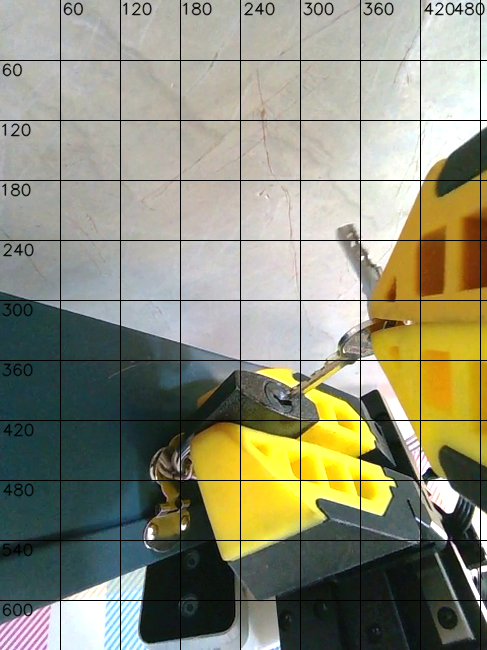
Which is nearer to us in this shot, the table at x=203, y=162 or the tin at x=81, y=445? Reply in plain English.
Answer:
Looks like the tin.
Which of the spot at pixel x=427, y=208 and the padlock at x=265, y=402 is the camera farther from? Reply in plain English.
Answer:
The padlock at x=265, y=402 is the farther one.
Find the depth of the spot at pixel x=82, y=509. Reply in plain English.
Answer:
Approximately 10.9 cm.
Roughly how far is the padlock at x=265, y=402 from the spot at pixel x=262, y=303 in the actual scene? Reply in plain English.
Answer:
Somewhere around 13.1 cm.
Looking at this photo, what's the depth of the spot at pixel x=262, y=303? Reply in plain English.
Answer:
23.8 cm, roughly.
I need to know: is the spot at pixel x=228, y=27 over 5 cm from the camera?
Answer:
Yes
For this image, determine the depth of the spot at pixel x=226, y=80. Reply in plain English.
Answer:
About 12.3 cm from the camera.
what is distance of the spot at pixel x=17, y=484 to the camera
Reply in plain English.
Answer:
Somewhere near 9.8 cm.
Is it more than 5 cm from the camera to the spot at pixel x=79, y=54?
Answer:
Yes
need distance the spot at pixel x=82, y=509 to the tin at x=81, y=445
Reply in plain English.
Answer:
approx 1.7 cm
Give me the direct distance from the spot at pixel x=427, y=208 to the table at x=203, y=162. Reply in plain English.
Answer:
I'd say 10.3 cm.
